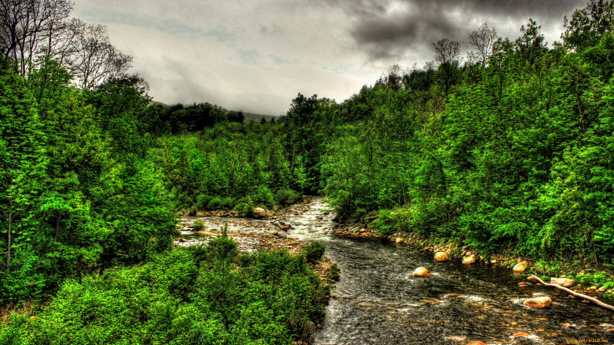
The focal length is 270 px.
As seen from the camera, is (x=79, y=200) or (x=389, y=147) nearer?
(x=79, y=200)

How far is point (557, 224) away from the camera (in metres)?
12.9

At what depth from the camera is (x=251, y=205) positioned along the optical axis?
133 ft

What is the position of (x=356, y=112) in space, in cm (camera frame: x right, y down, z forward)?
(1368, -1658, 7356)

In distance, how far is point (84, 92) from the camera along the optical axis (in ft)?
56.6

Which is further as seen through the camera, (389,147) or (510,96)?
(389,147)

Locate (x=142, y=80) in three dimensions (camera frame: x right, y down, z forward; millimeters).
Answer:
(-15417, -8658, 25016)

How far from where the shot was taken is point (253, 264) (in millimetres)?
12555

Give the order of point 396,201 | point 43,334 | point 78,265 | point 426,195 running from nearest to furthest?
1. point 43,334
2. point 78,265
3. point 426,195
4. point 396,201

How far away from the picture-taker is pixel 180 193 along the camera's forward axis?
43844 mm

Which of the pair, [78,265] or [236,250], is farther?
[236,250]

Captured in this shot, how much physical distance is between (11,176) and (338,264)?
634 inches

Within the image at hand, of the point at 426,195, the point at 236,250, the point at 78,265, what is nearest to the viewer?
the point at 78,265

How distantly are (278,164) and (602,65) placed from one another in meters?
49.0

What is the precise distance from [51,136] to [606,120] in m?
23.7

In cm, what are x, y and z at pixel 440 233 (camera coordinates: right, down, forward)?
(1052, 484, 2103)

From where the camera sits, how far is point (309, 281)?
37.4 feet

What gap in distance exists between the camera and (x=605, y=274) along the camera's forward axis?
1152cm

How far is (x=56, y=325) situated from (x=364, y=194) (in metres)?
28.0

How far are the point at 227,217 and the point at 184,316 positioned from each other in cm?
3386

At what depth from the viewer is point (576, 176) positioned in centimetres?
1220

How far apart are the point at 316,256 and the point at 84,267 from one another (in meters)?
12.0

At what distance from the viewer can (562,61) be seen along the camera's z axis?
1727 centimetres
